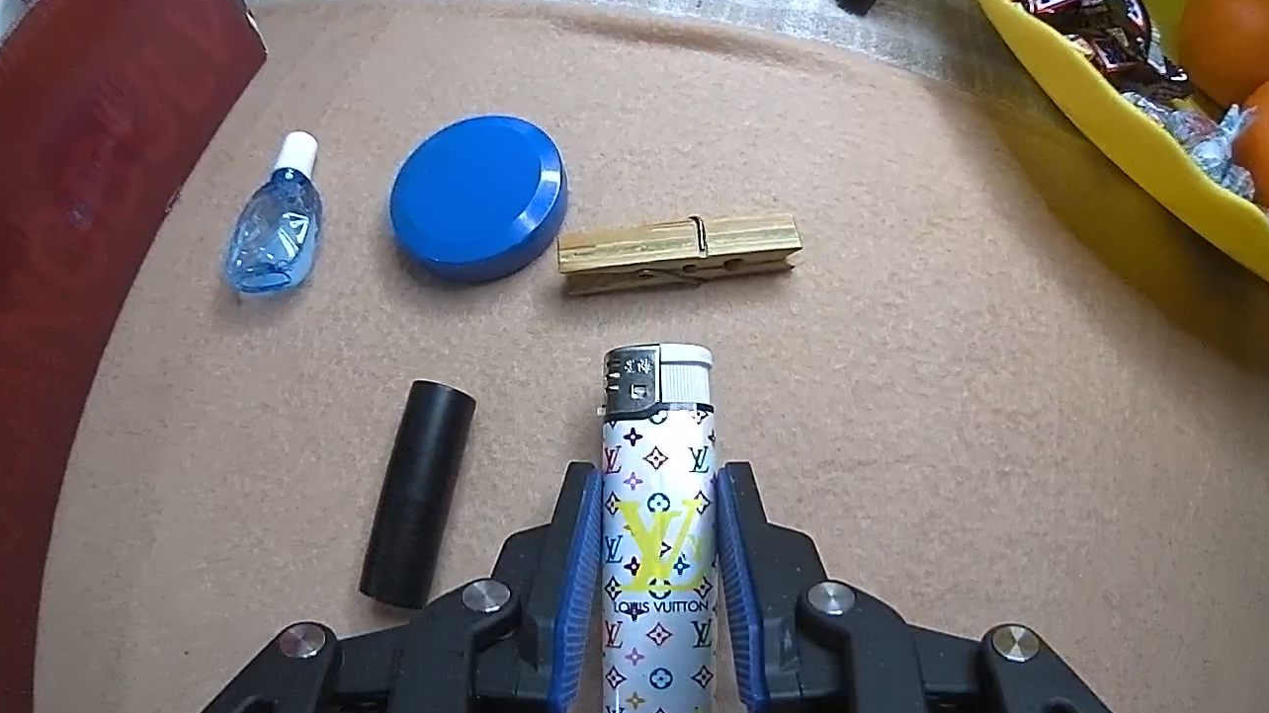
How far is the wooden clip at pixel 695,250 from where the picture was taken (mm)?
148 millimeters
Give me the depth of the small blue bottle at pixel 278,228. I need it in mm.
153 millimeters
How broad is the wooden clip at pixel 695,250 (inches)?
0.6 inches
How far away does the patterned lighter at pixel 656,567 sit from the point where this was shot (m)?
0.110 meters
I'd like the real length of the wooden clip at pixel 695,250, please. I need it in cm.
6.0 centimeters
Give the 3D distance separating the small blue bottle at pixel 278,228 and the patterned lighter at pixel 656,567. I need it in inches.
5.5 inches
